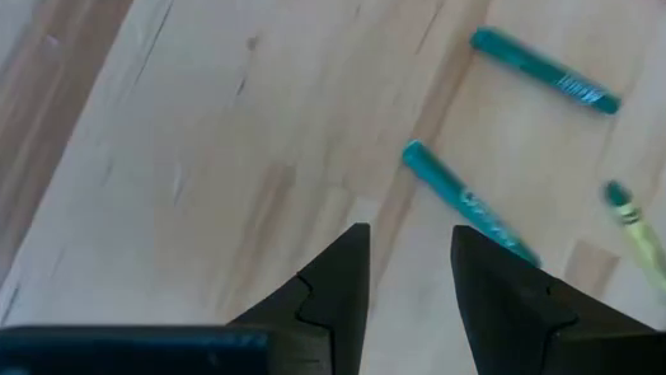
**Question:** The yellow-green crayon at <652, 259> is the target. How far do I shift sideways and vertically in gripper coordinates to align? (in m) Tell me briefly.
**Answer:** You'd move 0.129 metres right and 0.056 metres down.

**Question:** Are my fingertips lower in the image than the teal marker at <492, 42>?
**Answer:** Yes.

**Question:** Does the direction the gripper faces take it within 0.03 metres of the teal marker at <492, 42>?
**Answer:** No.

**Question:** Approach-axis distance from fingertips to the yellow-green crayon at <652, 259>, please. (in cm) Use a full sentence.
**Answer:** Moving straight along its axis, the tool tip reaches the level of the yellow-green crayon at <652, 259> after 8.6 centimetres.

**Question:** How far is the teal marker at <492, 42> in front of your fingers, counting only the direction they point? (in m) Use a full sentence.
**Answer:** Along the tool axis, the teal marker at <492, 42> sits beyond the tool tip by 0.058 metres.

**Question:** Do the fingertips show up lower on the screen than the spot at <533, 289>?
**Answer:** No.

